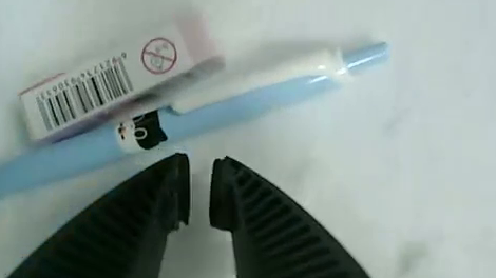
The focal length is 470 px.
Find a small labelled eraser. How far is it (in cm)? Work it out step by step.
Location: (149, 66)
Endpoints: (26, 120), (213, 39)
Apparent size = √((213 - 26)² + (120 - 39)²) = 204 px
Actual size ≈ 6.6 cm
Distance from the camera = focal length × actual size / apparent size = 470 × 6.6 / 204 = 15.2 cm
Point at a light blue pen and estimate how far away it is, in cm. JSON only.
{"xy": [222, 105], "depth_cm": 14.3}
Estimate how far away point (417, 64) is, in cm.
13.9
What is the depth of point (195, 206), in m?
0.147
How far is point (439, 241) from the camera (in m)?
0.130
